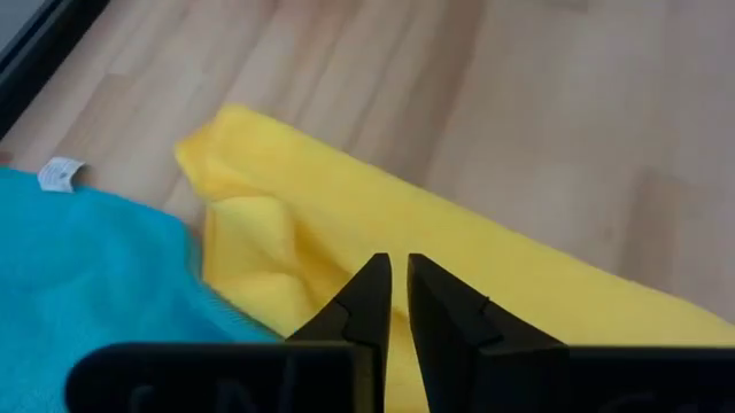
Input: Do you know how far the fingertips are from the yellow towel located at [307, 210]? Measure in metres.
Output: 0.083m.
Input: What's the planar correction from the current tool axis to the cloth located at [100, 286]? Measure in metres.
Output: Left 0.143m / down 0.041m.
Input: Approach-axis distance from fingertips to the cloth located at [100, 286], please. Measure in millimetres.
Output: 60mm.
